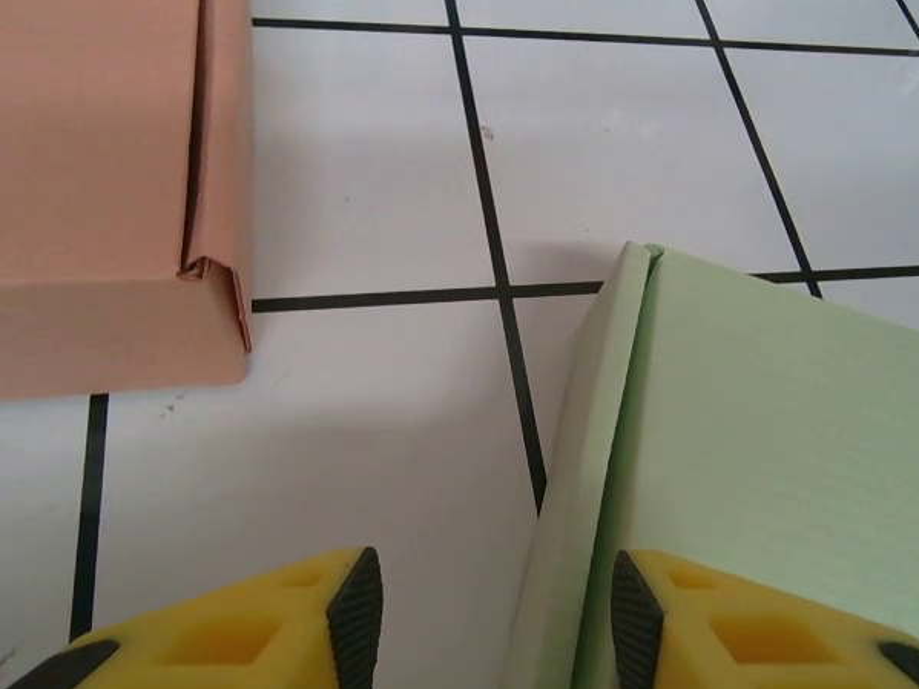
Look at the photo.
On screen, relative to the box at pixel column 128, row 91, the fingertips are lower.
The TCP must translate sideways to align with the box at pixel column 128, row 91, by 7.5 cm to the left.
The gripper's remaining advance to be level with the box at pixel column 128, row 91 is 6.3 cm.
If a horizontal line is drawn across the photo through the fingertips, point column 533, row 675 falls below it.
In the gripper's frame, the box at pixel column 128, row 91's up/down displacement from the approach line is 6.6 cm up.
